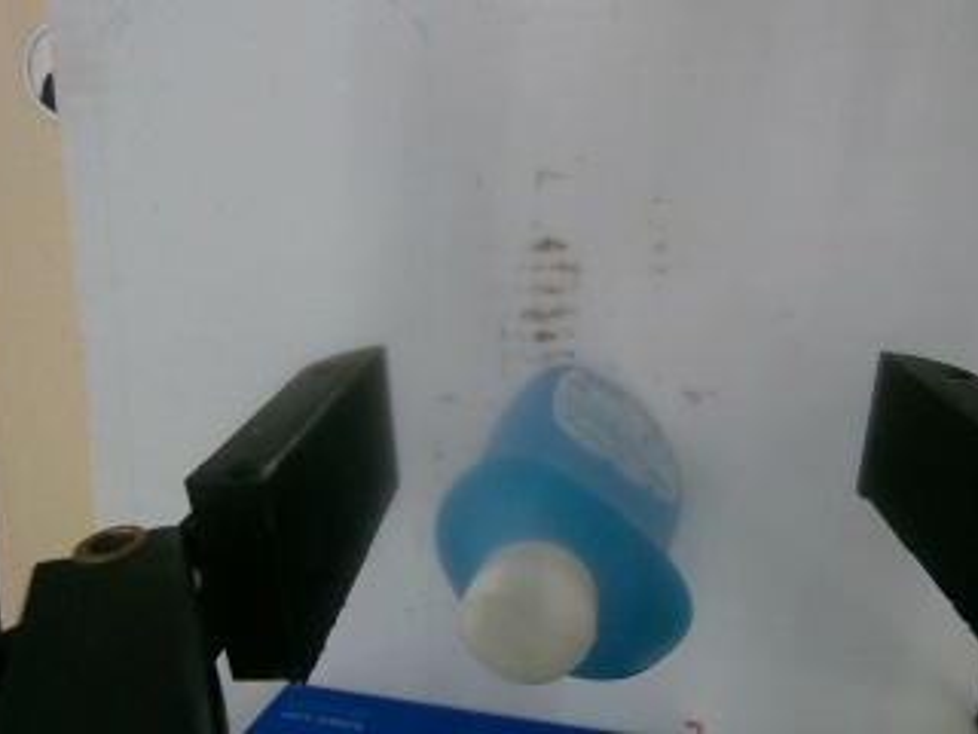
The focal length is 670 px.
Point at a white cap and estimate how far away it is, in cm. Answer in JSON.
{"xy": [527, 607], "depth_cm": 15.1}
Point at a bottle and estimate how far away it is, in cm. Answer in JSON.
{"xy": [560, 512], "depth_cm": 17.8}
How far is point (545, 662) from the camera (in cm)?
15.5
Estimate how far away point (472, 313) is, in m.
0.340
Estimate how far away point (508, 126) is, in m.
0.323
